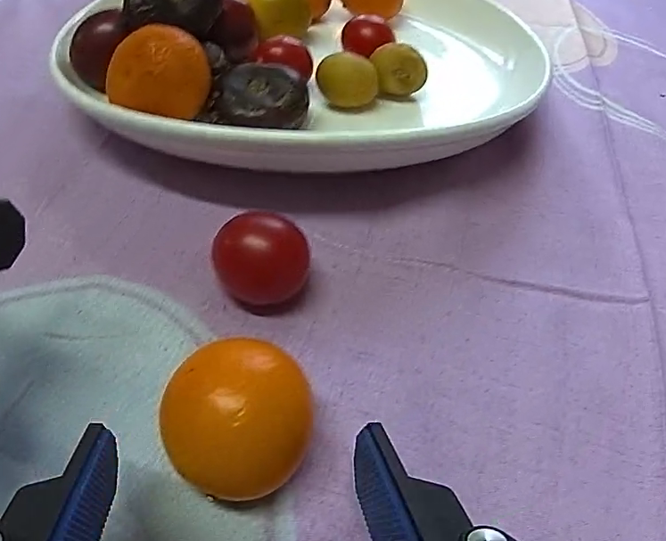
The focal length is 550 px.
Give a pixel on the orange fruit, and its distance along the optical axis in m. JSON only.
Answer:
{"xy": [237, 417], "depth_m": 0.116}

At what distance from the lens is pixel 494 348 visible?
16.8cm

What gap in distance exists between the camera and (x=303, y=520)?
0.419 ft

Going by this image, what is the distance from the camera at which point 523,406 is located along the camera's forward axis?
154 mm

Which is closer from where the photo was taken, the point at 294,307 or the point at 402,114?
the point at 294,307

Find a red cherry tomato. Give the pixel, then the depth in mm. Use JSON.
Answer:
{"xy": [259, 257], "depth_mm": 158}

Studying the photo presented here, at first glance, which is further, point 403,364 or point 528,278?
point 528,278

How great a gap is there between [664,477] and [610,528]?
27 millimetres

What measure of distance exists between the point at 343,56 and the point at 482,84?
0.081 meters

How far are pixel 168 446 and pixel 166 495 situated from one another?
1.8 centimetres

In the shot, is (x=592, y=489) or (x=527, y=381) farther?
(x=527, y=381)

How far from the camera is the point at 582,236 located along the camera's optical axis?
206mm

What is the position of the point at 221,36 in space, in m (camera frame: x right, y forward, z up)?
(-0.050, 0.244, 0.114)

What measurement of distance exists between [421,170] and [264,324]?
0.099 metres

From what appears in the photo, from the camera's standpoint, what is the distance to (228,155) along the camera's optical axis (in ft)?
0.612

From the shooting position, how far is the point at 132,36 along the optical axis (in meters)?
0.194

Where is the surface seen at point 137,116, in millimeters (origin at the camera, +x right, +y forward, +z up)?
(-67, 180, 55)

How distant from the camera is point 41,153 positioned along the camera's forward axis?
225 millimetres

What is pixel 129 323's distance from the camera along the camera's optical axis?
0.164 m

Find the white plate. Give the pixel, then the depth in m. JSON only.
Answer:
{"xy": [449, 136], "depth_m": 0.185}
